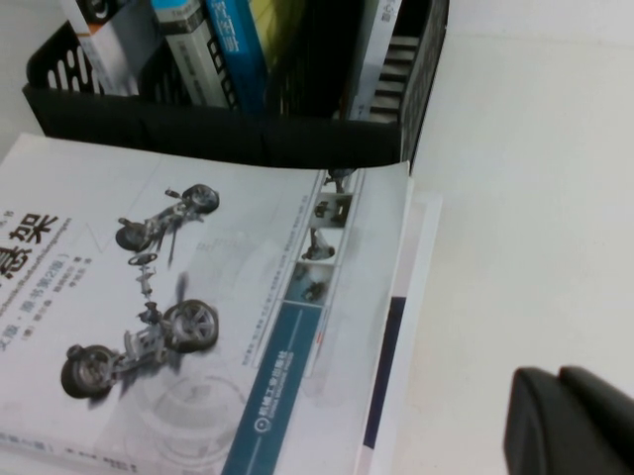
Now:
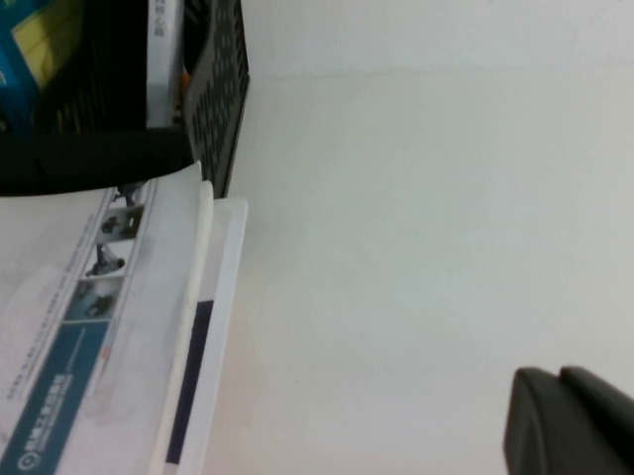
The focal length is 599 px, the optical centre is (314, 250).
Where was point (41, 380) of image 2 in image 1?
[268, 353]
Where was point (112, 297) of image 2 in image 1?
[324, 284]
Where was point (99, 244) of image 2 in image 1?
[313, 228]
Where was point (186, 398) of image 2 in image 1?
[380, 388]
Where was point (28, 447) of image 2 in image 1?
[261, 412]
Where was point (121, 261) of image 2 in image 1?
[331, 250]
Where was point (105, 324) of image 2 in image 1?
[319, 310]
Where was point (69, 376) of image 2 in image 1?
[291, 354]
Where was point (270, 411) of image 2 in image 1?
[439, 399]
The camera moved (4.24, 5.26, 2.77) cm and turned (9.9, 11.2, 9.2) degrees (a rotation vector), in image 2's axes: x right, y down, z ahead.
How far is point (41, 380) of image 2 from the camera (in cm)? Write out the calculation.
Same point in image 1: (268, 353)
Lens distortion: small
Without the rotation = (268, 353) rotated by (-9.9, -11.2, -9.2) degrees = (169, 486)
Disparity in x = 169 − 41 = 128 px
Pixels from centre = 169 − 314 = -145 px
Depth = (focal length × move right − pixels from centre × move ahead) ÷ disparity = (599 × 4.24 − (-145) × 2.77) ÷ 128 = (2539.76 − (-401.65)) ÷ 128 = 2941.41 ÷ 128 = 23.0 cm
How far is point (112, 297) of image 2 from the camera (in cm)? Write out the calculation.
Same point in image 1: (324, 284)
Lens distortion: small
Without the rotation = (324, 284) rotated by (-9.9, -11.2, -9.2) degrees = (219, 399)
Disparity in x = 219 − 112 = 107 px
Pixels from centre = 219 − 314 = -95 px
Depth = (focal length × move right − pixels from centre × move ahead) ÷ disparity = (599 × 4.24 − (-95) × 2.77) ÷ 107 = (2539.76 − (-263.15)) ÷ 107 = 2802.91 ÷ 107 = 26.2 cm
